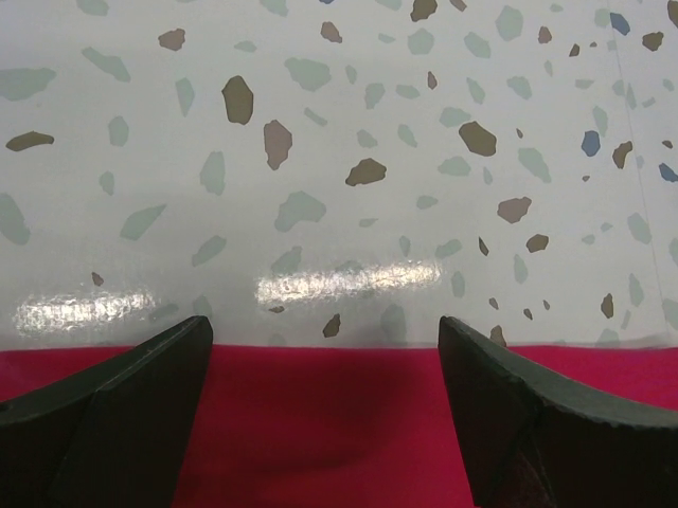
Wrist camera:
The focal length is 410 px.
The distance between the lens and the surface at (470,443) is 0.113 metres.
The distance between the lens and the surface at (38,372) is 0.134 metres.
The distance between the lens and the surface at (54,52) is 0.149 metres.
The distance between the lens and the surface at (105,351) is 0.142 metres.
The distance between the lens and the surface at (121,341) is 0.145 metres.
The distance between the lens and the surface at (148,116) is 0.156 metres.
